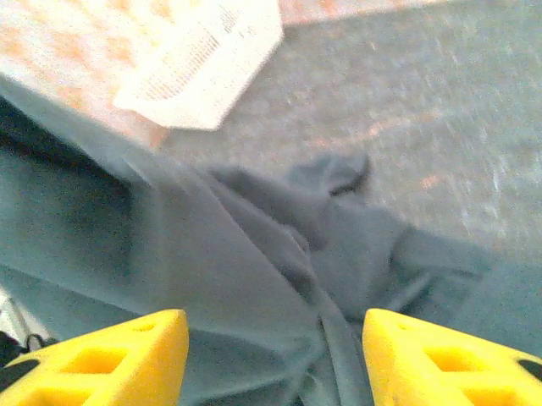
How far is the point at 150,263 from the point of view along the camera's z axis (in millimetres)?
141

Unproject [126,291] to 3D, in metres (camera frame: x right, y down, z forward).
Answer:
(-0.063, 0.039, 0.140)

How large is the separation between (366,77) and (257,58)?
24.1cm

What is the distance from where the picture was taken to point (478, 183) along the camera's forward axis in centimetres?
33.1

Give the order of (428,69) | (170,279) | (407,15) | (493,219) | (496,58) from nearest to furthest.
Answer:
1. (170,279)
2. (493,219)
3. (496,58)
4. (428,69)
5. (407,15)

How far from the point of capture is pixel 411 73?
0.463 m

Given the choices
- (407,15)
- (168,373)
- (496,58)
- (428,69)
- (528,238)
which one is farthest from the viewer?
(407,15)

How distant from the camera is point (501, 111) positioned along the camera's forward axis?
0.364 metres

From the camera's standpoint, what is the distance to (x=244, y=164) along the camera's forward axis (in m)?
0.524

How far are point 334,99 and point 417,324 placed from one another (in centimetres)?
47.1

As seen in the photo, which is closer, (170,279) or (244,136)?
(170,279)

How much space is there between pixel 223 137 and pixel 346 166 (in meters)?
0.268

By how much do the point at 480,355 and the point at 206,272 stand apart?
0.113m

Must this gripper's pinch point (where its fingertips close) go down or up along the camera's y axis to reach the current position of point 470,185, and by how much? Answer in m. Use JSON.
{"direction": "up", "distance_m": 0.050}

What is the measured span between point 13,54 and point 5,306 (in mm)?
457

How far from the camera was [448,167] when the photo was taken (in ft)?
1.170

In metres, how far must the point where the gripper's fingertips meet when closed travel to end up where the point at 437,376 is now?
0.045

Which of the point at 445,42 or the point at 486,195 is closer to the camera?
the point at 486,195

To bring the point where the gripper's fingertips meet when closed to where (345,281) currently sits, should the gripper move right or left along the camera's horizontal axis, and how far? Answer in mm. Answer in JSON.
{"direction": "right", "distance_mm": 63}

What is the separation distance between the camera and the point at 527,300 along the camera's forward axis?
223mm

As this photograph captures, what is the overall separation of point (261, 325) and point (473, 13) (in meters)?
0.537

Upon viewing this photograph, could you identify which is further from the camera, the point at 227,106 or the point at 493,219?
the point at 227,106

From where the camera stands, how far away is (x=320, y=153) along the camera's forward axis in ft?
1.504

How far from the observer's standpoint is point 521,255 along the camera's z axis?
0.280m

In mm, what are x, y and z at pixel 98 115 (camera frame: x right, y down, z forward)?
(-362, -175, 676)

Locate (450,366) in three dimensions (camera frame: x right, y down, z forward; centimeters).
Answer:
(3.9, 3.7, 7.3)

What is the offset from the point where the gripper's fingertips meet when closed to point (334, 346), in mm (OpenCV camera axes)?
(38, 58, 117)
